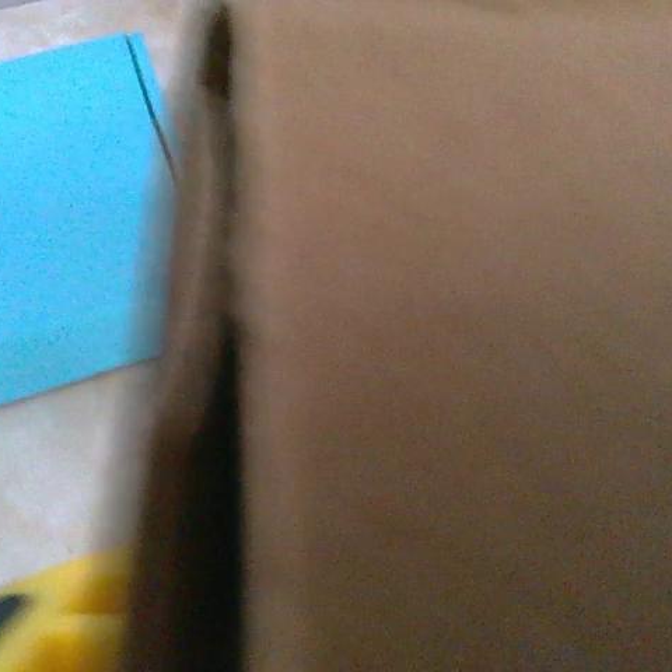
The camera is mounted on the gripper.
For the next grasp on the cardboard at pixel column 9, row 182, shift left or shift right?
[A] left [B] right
[A] left
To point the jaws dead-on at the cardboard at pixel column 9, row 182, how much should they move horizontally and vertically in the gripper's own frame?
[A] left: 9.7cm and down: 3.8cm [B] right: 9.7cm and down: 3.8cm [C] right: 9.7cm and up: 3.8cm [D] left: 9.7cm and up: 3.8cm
[D] left: 9.7cm and up: 3.8cm
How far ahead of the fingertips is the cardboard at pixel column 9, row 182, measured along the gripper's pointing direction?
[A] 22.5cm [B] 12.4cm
[B] 12.4cm
